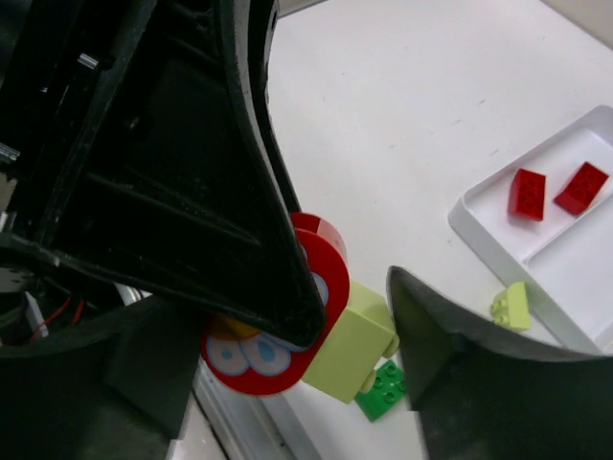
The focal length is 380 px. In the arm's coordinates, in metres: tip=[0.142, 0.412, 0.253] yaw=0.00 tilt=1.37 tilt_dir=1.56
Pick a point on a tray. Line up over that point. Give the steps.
Tray: at (560, 254)
Spot straight below the gripper: (300, 275)
Gap right in the picture: about 0.284 m
Gap up in the picture: about 0.120 m
Picture right, in the arm's axes = (cos(yaw), sin(yaw)) = (cos(0.00), sin(0.00)) = (1.000, 0.000)
Picture up, in the arm's axes = (-sin(yaw), cos(yaw)) = (0.000, 1.000)
Move = gap right * picture right + gap up * picture up = 0.284 * (1.000, 0.000) + 0.120 * (0.000, 1.000) = (0.284, 0.120) m
Target = tip + move = (0.142, 0.412) + (0.284, 0.120) = (0.426, 0.532) m
Distance to move = sqrt(0.284^2 + 0.120^2) = 0.308 m
Lined up already (within 0.02 m)? 0.308 >= 0.02, so no
